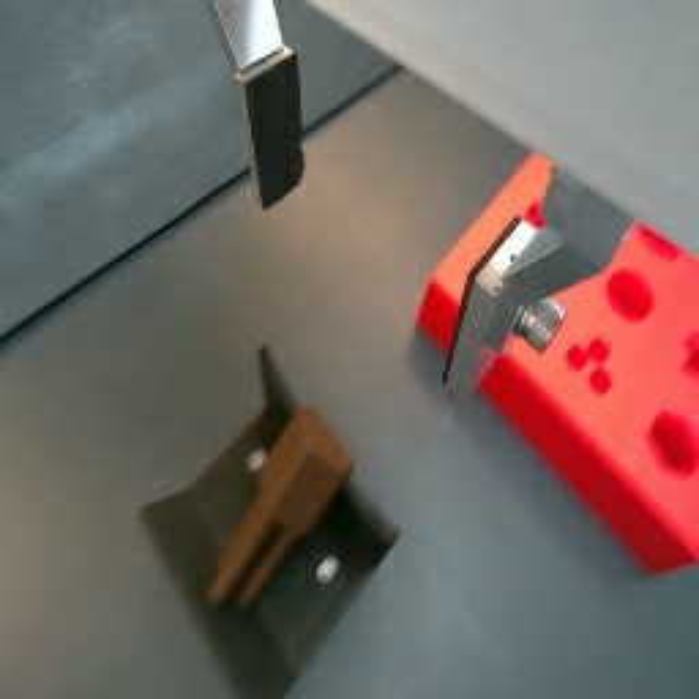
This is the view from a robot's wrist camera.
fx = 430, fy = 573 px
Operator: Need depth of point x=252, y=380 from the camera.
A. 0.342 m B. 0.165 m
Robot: A
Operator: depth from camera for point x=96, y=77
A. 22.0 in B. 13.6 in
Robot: B
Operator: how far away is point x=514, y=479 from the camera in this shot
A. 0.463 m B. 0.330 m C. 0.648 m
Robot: B
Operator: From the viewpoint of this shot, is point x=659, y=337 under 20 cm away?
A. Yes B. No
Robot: B
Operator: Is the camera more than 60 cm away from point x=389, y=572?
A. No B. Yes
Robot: A
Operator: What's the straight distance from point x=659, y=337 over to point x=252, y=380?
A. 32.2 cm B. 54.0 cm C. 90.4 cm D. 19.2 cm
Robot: A
